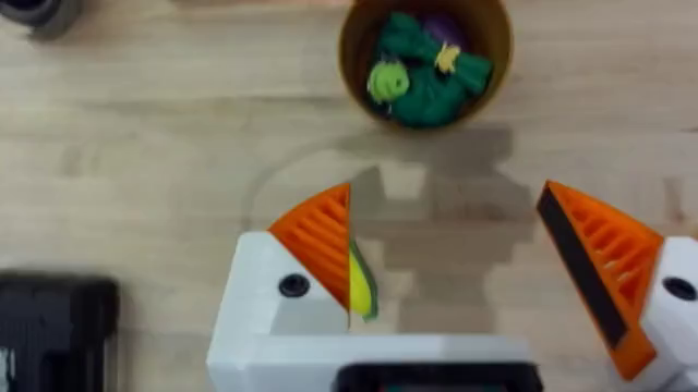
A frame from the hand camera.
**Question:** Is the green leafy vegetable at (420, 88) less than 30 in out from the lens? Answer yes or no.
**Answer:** Yes.

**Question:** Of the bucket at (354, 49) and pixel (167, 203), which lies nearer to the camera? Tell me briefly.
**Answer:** It looks like the bucket at (354, 49) is nearer.

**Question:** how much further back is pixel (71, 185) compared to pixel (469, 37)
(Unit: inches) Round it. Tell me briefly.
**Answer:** Pixel (71, 185) is farther by 4 in.

